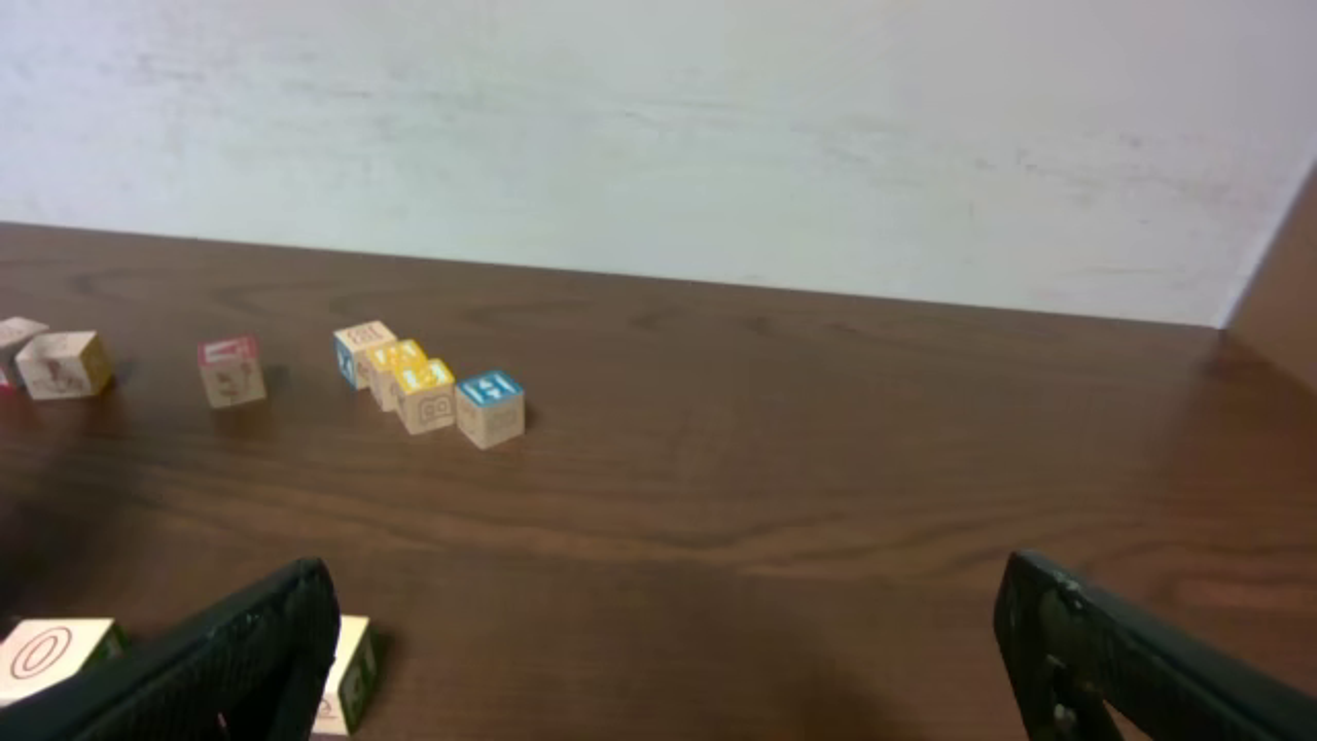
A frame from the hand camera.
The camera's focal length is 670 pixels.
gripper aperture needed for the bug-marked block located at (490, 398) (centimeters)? I'd estimate 3.9 centimeters.
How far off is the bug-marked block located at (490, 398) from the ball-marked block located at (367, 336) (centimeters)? 10.7 centimeters or so.
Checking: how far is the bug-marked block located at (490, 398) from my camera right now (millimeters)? 377 millimeters from the camera.
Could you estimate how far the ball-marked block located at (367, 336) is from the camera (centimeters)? It's roughly 42.3 centimeters from the lens.
